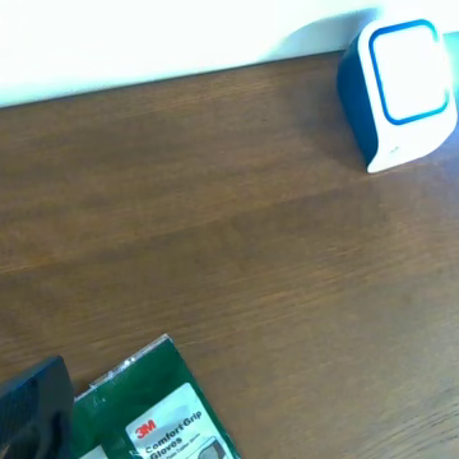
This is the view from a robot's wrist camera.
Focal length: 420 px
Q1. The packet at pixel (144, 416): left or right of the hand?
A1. left

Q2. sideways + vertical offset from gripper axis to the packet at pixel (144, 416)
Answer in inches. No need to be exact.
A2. left by 4 inches, down by 8 inches

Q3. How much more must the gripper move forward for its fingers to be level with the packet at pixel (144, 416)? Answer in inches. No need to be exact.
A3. 6 inches

